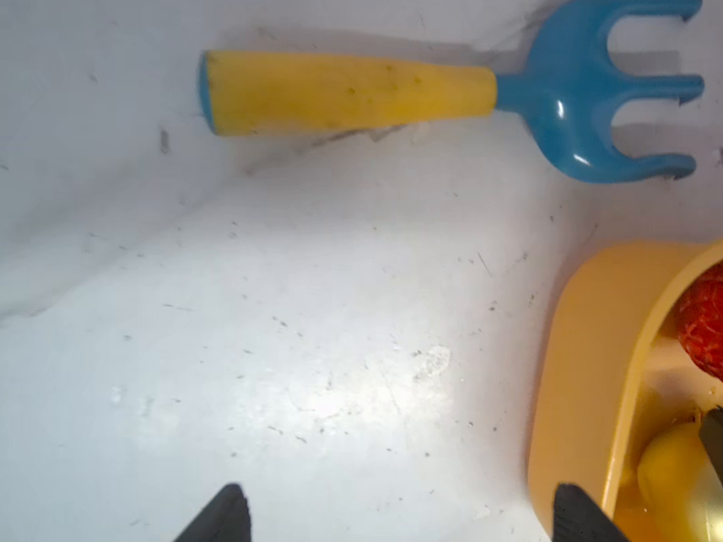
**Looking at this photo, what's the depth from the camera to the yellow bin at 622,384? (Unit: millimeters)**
approx. 153mm

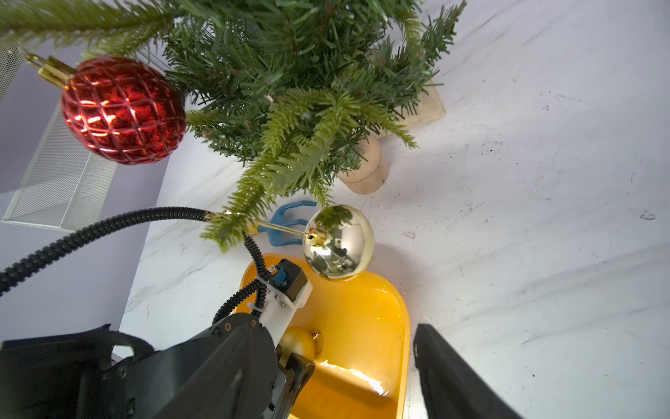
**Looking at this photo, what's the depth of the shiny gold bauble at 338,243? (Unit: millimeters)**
approx. 188mm

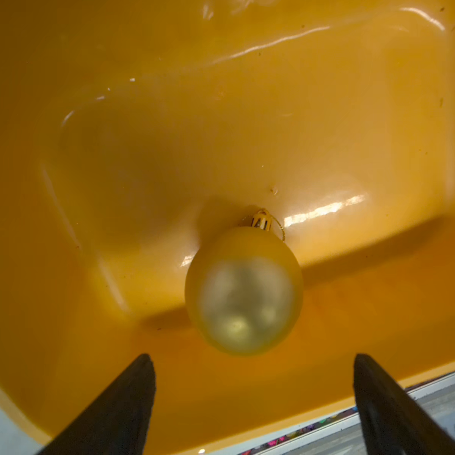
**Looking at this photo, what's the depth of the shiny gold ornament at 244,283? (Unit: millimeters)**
approx. 118mm

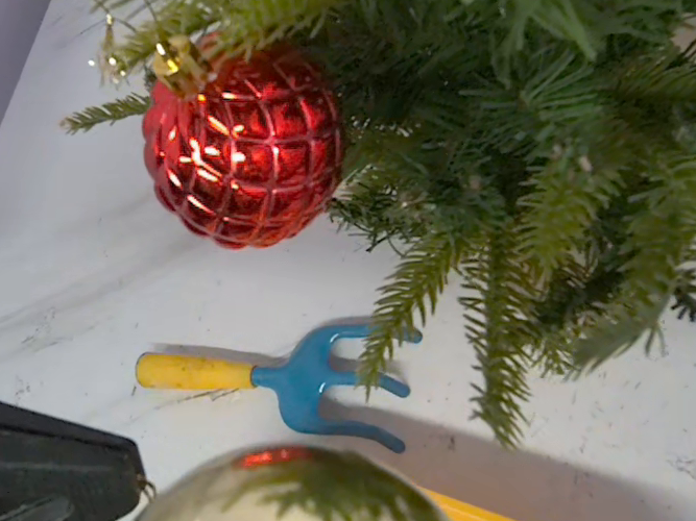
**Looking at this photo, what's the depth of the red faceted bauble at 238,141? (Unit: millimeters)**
approx. 183mm

